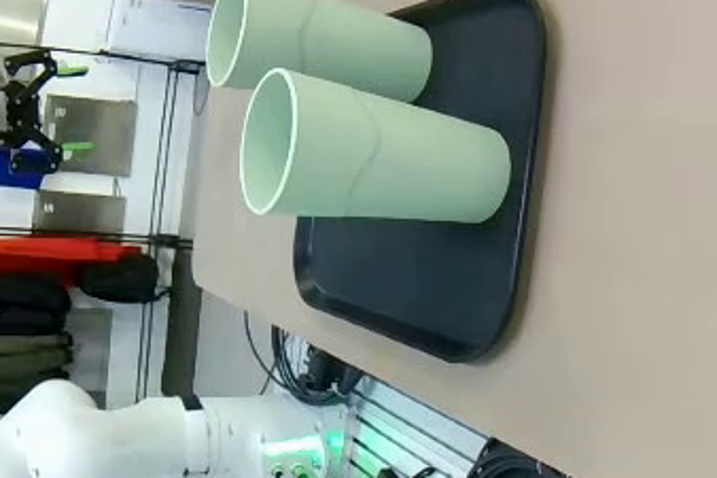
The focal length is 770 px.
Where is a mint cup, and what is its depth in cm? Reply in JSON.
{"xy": [327, 149], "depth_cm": 41.4}
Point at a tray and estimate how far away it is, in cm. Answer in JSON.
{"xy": [431, 287], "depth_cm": 56.7}
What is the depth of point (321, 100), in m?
0.413
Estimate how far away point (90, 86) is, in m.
3.996
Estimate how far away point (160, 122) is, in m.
4.215
